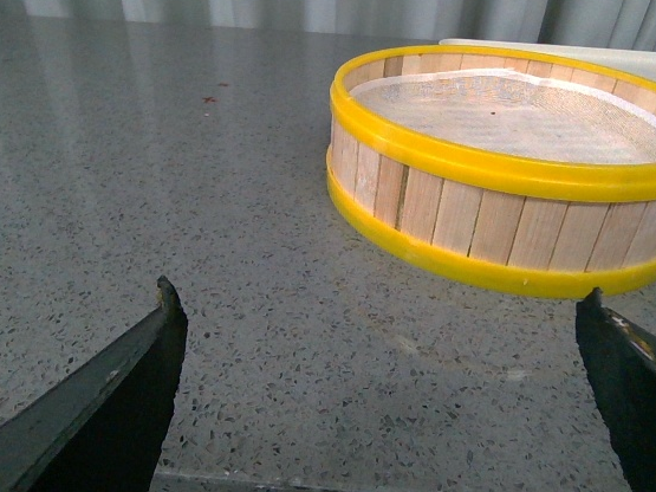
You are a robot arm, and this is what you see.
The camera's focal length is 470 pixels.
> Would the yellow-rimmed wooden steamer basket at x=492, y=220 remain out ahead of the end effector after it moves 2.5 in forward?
yes
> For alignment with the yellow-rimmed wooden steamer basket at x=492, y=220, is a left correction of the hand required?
no
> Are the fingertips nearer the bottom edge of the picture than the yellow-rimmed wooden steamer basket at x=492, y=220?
yes
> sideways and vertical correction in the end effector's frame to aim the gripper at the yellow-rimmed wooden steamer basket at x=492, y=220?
right: 2.4 in, down: 1.5 in
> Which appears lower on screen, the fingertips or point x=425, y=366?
point x=425, y=366
